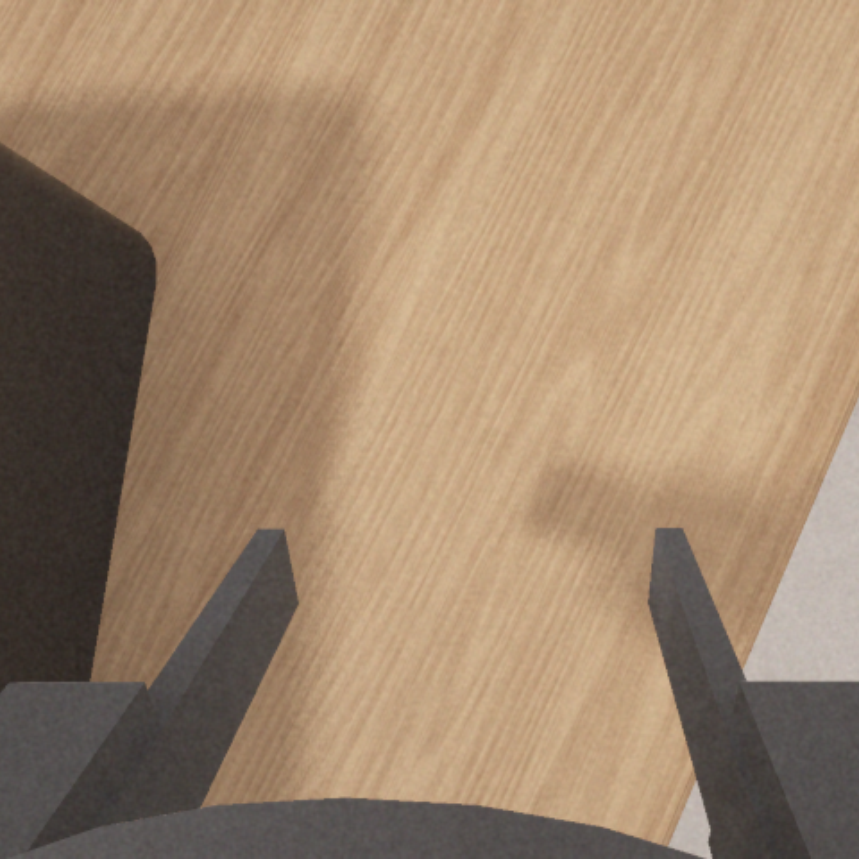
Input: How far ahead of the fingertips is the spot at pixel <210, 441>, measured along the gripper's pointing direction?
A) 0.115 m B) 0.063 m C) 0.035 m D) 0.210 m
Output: B
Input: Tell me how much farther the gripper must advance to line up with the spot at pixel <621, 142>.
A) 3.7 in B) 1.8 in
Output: A
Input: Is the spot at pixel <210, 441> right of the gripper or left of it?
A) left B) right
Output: A
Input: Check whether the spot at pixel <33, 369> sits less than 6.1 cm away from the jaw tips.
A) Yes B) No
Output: B
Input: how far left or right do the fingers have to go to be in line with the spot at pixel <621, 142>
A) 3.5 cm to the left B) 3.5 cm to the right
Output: B
